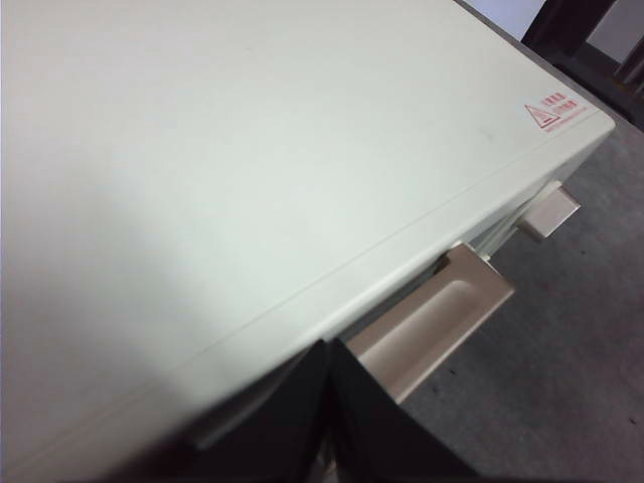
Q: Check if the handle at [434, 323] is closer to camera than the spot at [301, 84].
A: yes
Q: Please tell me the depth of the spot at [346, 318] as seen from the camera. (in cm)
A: approx. 13.1 centimeters
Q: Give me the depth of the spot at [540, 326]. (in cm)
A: approx. 42.4 centimeters
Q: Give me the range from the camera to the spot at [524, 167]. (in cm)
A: approx. 19.4 centimeters
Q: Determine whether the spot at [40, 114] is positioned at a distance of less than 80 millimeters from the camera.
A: no
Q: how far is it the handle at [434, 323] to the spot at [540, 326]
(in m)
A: approx. 0.325 meters
